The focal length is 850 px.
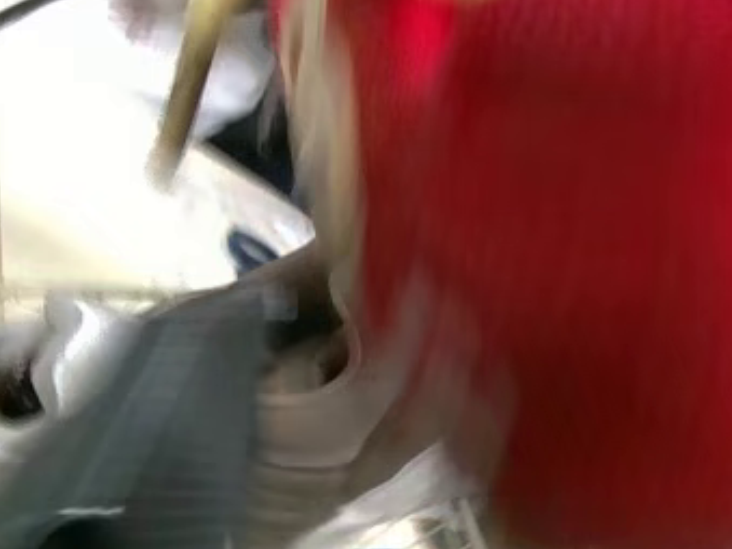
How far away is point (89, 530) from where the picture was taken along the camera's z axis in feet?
0.206

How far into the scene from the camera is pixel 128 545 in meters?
0.064

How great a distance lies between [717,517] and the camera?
67 mm

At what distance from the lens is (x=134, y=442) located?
6.8 centimetres

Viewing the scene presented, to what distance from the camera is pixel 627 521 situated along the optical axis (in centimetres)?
7.0

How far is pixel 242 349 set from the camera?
0.288 feet

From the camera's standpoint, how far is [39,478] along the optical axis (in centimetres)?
6.6
